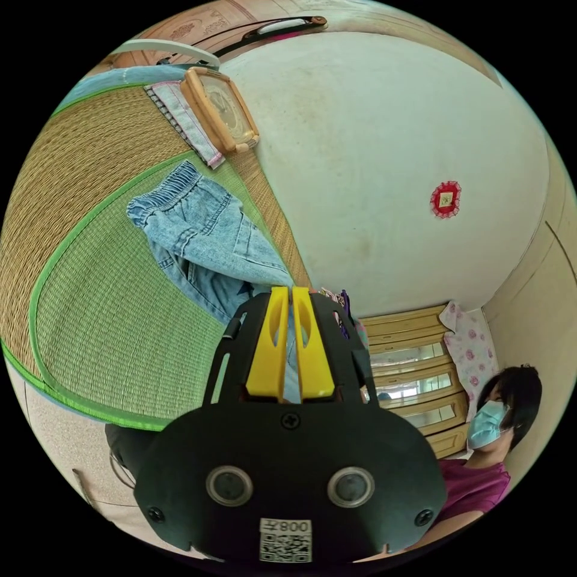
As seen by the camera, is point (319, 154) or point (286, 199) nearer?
point (319, 154)

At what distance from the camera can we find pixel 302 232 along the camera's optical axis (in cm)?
146.7

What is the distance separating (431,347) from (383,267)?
1.723m

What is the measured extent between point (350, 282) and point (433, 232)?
3.719 ft

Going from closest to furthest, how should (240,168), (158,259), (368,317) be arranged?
1. (158,259)
2. (240,168)
3. (368,317)

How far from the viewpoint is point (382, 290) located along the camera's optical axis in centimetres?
213.6

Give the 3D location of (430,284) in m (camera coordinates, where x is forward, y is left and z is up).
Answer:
(1.945, -1.988, 0.135)

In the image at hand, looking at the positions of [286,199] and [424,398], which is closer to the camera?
[286,199]

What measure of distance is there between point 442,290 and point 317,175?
99.51 inches

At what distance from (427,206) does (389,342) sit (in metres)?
2.049

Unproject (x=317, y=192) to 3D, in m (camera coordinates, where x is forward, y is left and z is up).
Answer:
(1.143, -0.194, 0.768)

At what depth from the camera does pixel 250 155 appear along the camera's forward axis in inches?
32.87

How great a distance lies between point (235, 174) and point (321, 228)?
907 millimetres

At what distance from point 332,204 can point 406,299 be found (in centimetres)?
199.7

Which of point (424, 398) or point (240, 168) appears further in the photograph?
point (424, 398)

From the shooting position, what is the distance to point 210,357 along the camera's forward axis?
45.5 cm

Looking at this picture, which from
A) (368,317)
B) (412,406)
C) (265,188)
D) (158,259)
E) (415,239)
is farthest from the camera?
(368,317)

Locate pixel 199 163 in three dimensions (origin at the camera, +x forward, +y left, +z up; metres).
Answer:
(0.457, 0.342, 0.484)

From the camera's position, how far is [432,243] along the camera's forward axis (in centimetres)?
138.5

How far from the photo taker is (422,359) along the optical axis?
6.824 ft

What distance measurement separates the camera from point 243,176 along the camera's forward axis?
0.752 m

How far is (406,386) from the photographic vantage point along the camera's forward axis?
79.73 inches

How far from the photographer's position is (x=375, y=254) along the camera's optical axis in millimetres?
1625
